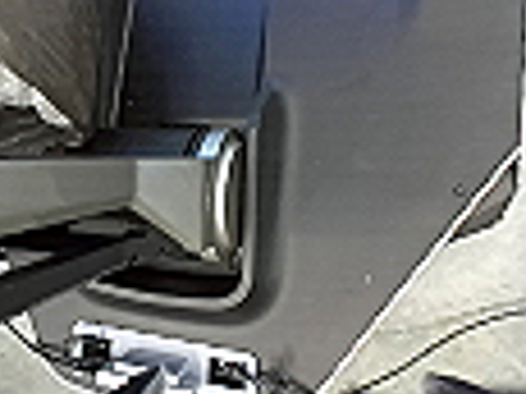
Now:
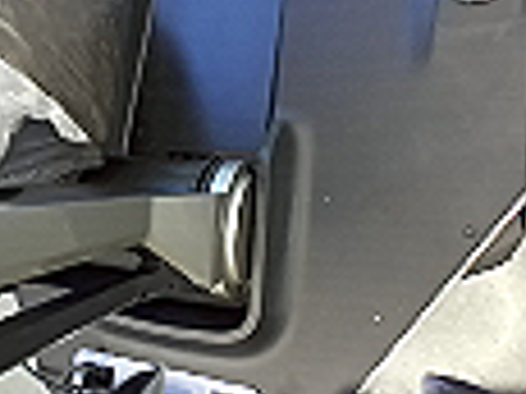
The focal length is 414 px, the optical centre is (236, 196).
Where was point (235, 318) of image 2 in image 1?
[227, 285]
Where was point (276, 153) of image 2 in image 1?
[263, 124]
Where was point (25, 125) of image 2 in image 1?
[6, 105]
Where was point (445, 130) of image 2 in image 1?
[431, 100]
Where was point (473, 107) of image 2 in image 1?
[459, 76]
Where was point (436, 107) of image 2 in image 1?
[422, 77]
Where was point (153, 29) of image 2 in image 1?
out of view
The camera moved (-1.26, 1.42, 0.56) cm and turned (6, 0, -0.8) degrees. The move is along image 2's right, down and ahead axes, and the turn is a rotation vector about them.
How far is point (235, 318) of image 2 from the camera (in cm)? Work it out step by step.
In image 1: (227, 285)
Lens distortion: small
Without the rotation = (227, 285) rotated by (-6, 0, 0.8) degrees = (225, 331)
Shift in y = 331 − 318 = 13 px
Pixels from centre = 331 − 196 = 135 px
Depth = (focal length × move down − pixels from centre × move ahead) / shift = (414 × 1.42 − 135 × 0.56) / 13 = (587.88 − 75.6) / 13 = 512.28 / 13 = 39.4 cm
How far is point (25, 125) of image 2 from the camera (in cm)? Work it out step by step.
In image 1: (6, 105)
Lens distortion: small
Without the rotation = (6, 105) rotated by (-6, 0, 0.8) degrees = (11, 146)
Shift in y = 146 − 125 = 21 px
Pixels from centre = 146 − 196 = -50 px
Depth = (focal length × move down − pixels from centre × move ahead) / shift = (414 × 1.42 − (-50) × 0.56) / 21 = (587.88 − (-28)) / 21 = 615.88 / 21 = 29.3 cm
